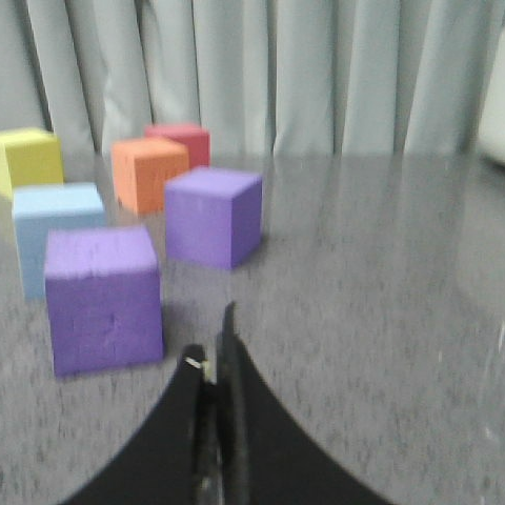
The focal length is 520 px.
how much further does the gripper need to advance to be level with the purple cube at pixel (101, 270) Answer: 5.7 inches from the fingertips.
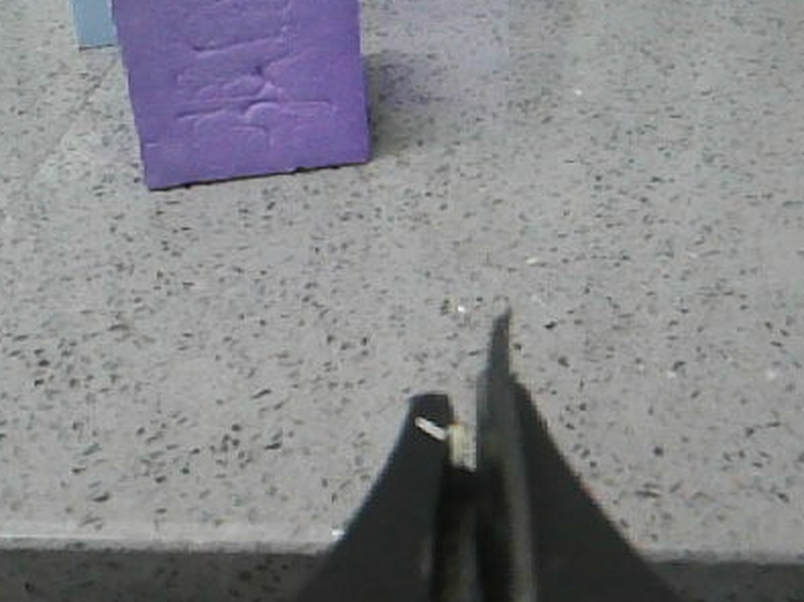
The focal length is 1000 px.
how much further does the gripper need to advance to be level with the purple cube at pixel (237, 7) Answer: 5.7 inches from the fingertips.
